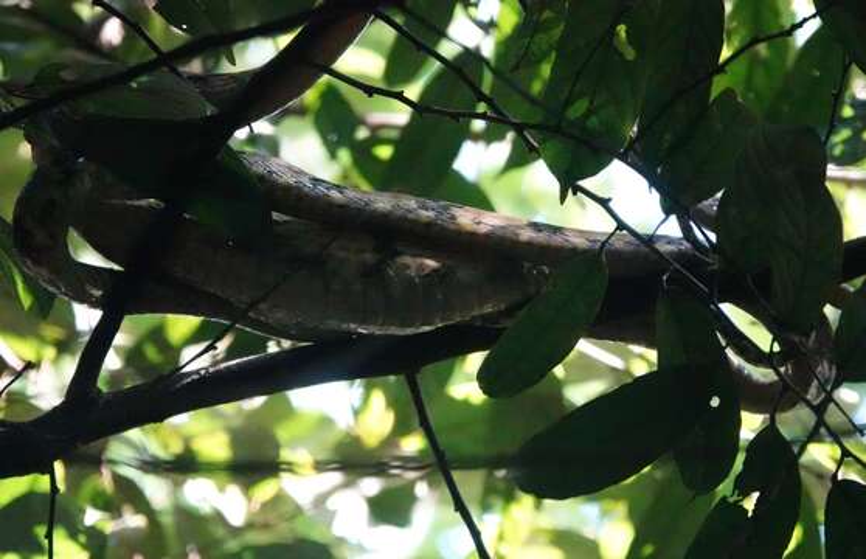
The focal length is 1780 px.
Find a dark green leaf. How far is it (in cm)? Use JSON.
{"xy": [784, 221], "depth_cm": 81.7}
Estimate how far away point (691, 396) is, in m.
0.808
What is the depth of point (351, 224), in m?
1.038
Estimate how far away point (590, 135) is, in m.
0.892
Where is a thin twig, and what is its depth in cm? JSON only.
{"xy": [717, 72], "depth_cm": 84.9}
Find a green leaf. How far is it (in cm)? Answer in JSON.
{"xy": [157, 146], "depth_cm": 79.3}
